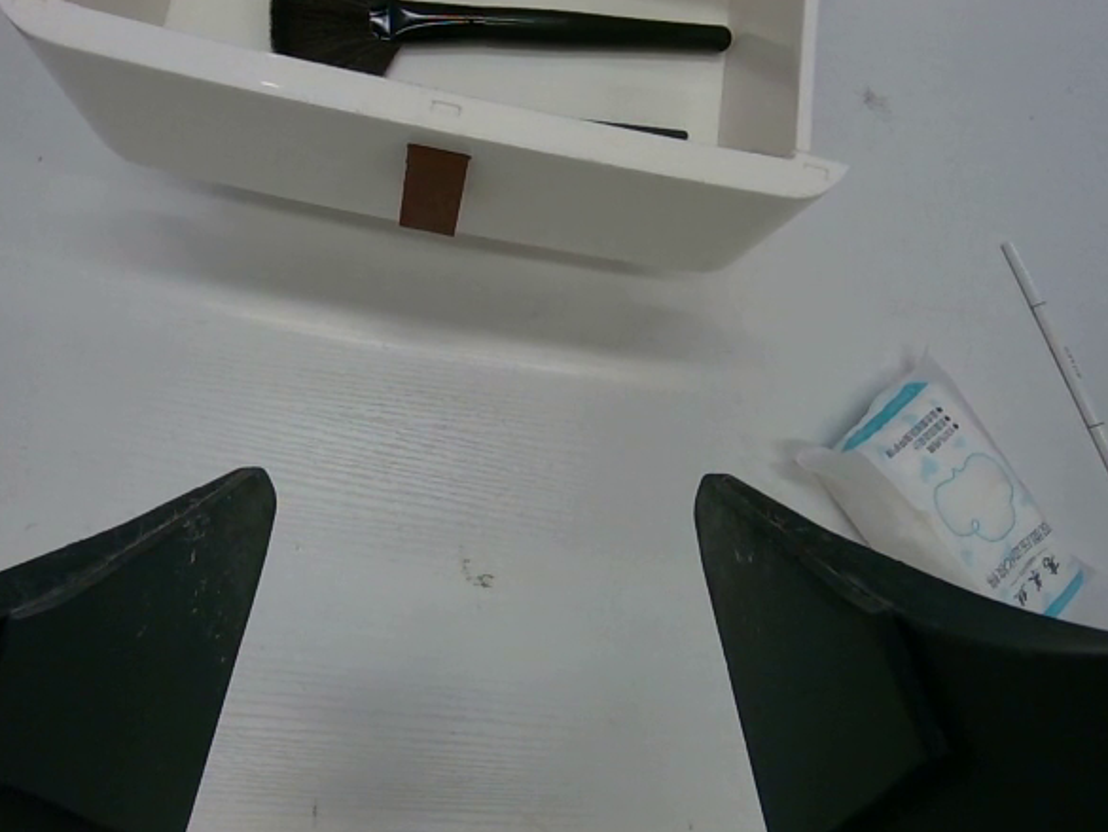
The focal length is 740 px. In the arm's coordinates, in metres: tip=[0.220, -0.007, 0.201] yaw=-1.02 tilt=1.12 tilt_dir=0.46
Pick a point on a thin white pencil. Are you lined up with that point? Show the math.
Thin white pencil: pixel (1063, 359)
Where the gripper would land if lowered straight down: (425, 534)
Offset right in the picture ≈ 0.353 m
Offset up in the picture ≈ 0.101 m
Picture right, in the arm's axes = (cos(yaw), sin(yaw)) = (cos(-1.02), sin(-1.02)) = (0.523, -0.852)
Picture up, in the arm's axes = (-sin(yaw), cos(yaw)) = (0.852, 0.523)
Move = offset right · picture right + offset up · picture up = 0.353 · (0.523, -0.852) + 0.101 · (0.852, 0.523) = (0.271, -0.248) m
New position = tip + move = (0.220, -0.007) + (0.271, -0.248) = (0.491, -0.255) m
Distance to move = √(0.271² + (-0.248)²) = 0.367 m
Lined up (within 0.02 m)? 0.367 ≥ 0.02, so no
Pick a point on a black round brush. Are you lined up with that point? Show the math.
Black round brush: pixel (339, 14)
Where the gripper would land if lowered straight down: (425, 534)
Offset right in the picture ≈ -0.045 m
Offset up in the picture ≈ 0.192 m
Picture right, in the arm's axes = (cos(yaw), sin(yaw)) = (cos(-1.02), sin(-1.02)) = (0.523, -0.852)
Picture up, in the arm's axes = (-sin(yaw), cos(yaw)) = (0.852, 0.523)
Move = offset right · picture right + offset up · picture up = -0.045 · (0.523, -0.852) + 0.192 · (0.852, 0.523) = (0.140, 0.139) m
New position = tip + move = (0.220, -0.007) + (0.140, 0.139) = (0.360, 0.132) m
Distance to move = √(0.140² + 0.139²) = 0.197 m
Lined up (within 0.02 m)? 0.197 ≥ 0.02, so no
